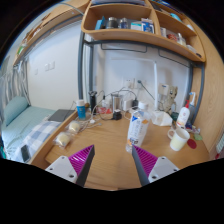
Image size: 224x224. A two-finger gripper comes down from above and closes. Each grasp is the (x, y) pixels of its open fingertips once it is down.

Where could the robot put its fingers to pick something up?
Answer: [[110, 114], [123, 115]]

